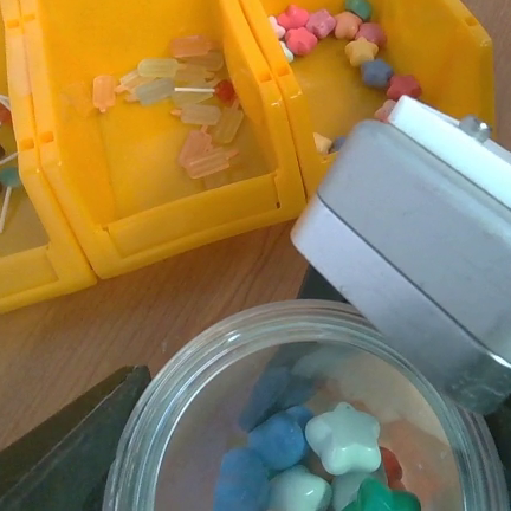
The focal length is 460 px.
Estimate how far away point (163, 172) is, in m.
0.305
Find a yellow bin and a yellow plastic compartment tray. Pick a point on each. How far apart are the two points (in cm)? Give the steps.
Yellow bin: pixel (38, 263), depth ~ 23.4 cm
Yellow plastic compartment tray: pixel (101, 19), depth ~ 30.0 cm
Difference across the image ~ 15.5 cm
Depth difference = 30.0 - 23.4 = 6.6 cm
Total distance = sqrt(difference across the image**2 + depth difference**2) = sqrt(15.5**2 + 6.6**2) = 16.8 cm
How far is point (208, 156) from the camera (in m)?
0.300
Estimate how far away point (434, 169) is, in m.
0.066
